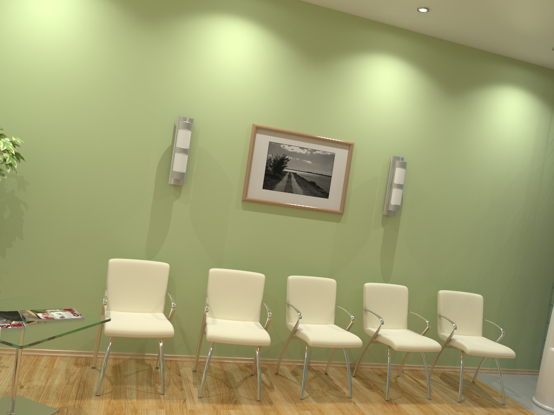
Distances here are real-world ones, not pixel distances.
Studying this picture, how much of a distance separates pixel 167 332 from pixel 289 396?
44.8 inches

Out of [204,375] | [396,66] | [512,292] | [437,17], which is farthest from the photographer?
[512,292]

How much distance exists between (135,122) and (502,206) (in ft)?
12.5

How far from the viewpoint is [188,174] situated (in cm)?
416

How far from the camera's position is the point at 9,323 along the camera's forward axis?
275 centimetres

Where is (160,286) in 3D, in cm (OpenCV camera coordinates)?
(-96, 66, 397)

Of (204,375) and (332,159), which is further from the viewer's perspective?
(332,159)

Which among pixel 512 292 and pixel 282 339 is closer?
pixel 282 339

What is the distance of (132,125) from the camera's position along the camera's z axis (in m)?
4.00

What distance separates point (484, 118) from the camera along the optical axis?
4.97m

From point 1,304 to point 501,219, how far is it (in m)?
4.66

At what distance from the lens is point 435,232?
4.90m

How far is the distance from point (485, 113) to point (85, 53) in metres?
3.87

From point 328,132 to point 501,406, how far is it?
115 inches

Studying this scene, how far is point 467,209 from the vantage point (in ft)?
16.4

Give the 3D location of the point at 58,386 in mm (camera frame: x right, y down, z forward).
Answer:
(-1564, 1278, 3429)

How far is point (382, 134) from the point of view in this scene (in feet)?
15.3

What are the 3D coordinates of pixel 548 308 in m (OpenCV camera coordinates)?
(3.04, 1.13, 5.37)

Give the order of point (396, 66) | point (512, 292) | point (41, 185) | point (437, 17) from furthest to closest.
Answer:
point (512, 292)
point (396, 66)
point (437, 17)
point (41, 185)

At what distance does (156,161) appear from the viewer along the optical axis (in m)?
4.08

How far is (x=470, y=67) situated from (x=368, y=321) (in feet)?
9.07

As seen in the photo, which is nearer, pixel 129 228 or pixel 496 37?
pixel 129 228

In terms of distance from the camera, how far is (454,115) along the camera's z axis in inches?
192
